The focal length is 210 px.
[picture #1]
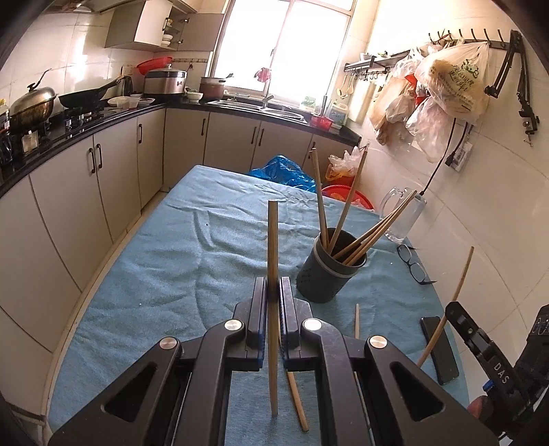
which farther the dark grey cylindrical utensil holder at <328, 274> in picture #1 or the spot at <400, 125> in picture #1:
the spot at <400, 125> in picture #1
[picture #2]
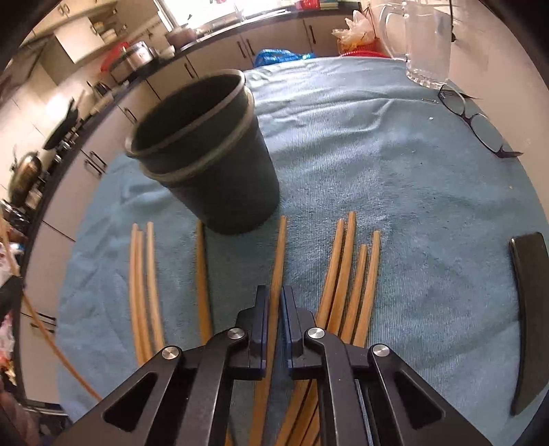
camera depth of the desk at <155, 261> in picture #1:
30cm
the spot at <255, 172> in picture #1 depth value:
88cm
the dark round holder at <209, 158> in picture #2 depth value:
10cm
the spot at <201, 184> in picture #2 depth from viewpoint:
11cm
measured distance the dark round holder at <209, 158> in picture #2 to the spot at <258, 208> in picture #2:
6cm
